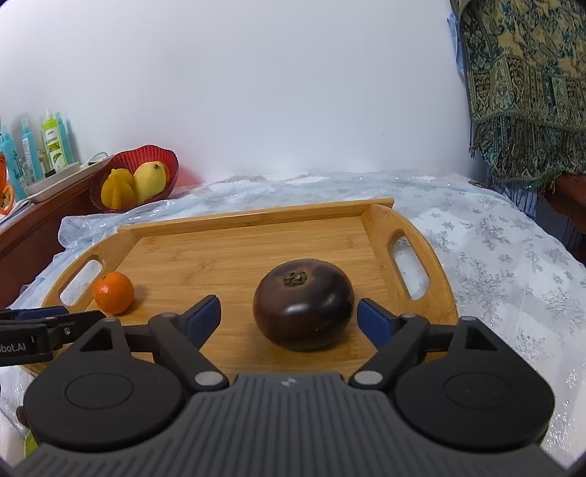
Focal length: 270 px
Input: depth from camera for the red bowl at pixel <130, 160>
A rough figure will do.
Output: About 57cm
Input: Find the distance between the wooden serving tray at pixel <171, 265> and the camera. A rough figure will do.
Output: About 27cm
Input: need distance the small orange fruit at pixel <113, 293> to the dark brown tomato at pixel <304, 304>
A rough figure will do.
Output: About 17cm
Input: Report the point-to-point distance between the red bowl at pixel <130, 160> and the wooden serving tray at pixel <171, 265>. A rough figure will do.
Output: About 45cm
